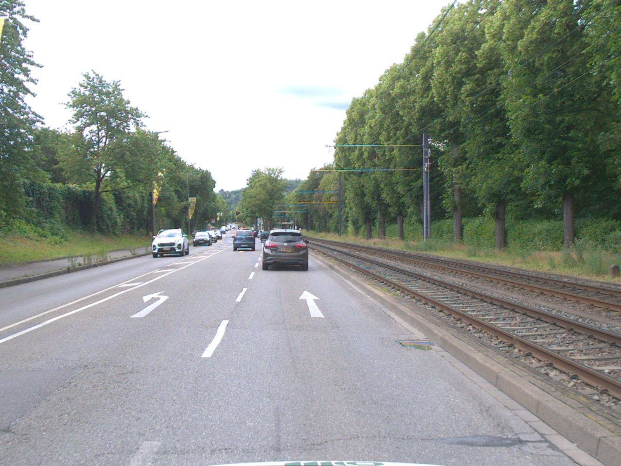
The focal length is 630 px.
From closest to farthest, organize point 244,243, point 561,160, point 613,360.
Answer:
1. point 613,360
2. point 561,160
3. point 244,243

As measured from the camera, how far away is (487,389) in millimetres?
6261

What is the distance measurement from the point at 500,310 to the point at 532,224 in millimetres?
20612

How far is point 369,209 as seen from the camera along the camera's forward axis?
74.1 m

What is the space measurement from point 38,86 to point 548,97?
71.6 ft

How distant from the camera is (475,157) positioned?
35.6 m

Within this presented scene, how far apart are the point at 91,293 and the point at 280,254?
8621mm

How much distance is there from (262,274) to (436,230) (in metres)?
29.2

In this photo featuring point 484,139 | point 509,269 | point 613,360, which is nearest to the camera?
point 613,360

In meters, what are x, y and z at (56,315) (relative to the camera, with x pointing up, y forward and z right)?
(-1.44, 11.32, -4.61)

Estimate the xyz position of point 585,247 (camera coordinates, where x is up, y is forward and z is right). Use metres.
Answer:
(-0.50, 22.56, 9.84)

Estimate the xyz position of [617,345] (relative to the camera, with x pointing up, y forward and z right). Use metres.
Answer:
(-1.54, 9.09, 4.42)

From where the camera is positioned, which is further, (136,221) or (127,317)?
(136,221)

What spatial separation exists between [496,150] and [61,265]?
909 inches

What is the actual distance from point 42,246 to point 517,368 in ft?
107

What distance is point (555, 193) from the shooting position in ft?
89.6

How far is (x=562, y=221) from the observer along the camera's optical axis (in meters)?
30.1

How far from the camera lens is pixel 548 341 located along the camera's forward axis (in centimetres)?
971

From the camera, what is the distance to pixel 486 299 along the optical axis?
49.0ft

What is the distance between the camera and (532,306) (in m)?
13.5

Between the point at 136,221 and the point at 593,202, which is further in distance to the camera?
the point at 136,221

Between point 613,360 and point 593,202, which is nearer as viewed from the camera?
point 613,360

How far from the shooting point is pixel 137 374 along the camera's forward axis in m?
6.65
